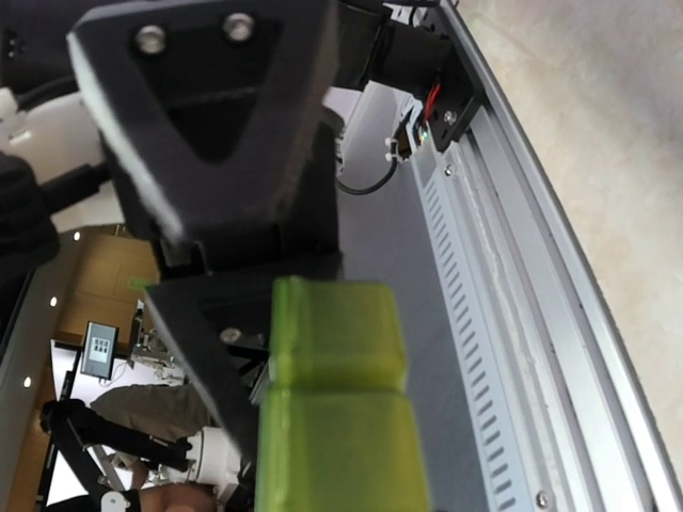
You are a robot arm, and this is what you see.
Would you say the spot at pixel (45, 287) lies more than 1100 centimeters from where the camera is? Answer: nope
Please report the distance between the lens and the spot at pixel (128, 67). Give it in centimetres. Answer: 10.5 centimeters
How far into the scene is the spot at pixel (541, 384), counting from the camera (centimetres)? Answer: 29.5 centimeters
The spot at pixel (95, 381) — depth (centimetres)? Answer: 340.6 centimeters
